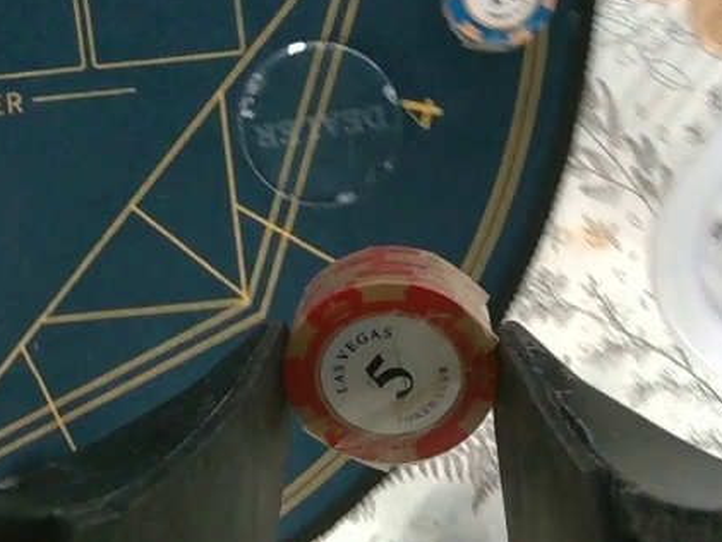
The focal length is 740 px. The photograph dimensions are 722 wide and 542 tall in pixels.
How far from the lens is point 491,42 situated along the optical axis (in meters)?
0.272

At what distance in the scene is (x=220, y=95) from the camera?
0.294 metres

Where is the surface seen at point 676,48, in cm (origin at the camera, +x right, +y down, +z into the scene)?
(12.7, -8.9, 28.9)

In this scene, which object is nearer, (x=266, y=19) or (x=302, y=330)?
(x=302, y=330)

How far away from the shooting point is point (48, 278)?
1.008 feet

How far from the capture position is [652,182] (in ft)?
0.975

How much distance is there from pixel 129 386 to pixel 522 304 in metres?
0.166

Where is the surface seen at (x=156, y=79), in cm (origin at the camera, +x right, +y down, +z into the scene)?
(-8.0, -7.6, 29.4)

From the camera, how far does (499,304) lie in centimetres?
30.3

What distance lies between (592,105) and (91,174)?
20.3 centimetres

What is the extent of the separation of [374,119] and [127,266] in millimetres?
116

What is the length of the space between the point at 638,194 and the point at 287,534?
8.05 inches

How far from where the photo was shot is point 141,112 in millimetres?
296

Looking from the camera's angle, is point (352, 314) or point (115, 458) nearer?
point (115, 458)

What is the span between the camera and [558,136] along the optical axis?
292 millimetres

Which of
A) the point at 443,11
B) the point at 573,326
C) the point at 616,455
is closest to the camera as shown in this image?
the point at 616,455

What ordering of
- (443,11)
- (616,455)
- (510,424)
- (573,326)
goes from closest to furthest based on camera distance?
(616,455) → (510,424) → (443,11) → (573,326)

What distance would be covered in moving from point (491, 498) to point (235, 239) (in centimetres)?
15.4

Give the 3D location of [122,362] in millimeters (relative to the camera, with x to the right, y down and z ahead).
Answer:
(-98, 38, 311)

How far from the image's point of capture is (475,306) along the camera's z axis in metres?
0.135

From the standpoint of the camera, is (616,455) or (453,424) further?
(453,424)

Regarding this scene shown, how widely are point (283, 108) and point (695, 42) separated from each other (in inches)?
6.58

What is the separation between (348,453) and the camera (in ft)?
0.473
